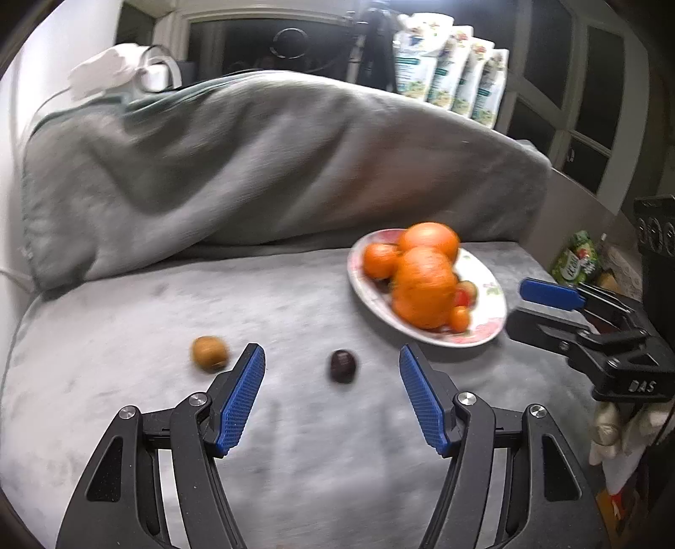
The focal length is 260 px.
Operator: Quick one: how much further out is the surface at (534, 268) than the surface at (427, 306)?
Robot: 0.170 m behind.
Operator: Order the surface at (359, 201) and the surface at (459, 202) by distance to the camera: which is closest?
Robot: The surface at (359, 201) is nearer.
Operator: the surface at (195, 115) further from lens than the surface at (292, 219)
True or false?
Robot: False.
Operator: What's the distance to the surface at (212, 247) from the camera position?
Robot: About 0.279 m from the camera.
